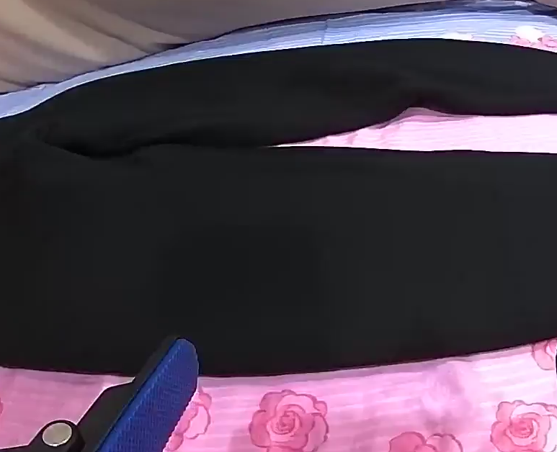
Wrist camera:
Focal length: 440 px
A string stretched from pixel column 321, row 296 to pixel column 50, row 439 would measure 17.1 cm.
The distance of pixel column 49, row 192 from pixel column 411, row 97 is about 30.6 cm.
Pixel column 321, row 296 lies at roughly 22.9 cm from the camera.
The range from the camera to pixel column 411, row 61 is 38.0 cm.
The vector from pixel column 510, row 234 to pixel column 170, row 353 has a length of 20.4 cm.
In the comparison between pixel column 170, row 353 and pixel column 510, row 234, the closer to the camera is pixel column 170, row 353.
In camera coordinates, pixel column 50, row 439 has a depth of 7.4 cm.
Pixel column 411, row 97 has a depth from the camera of 34.3 cm.
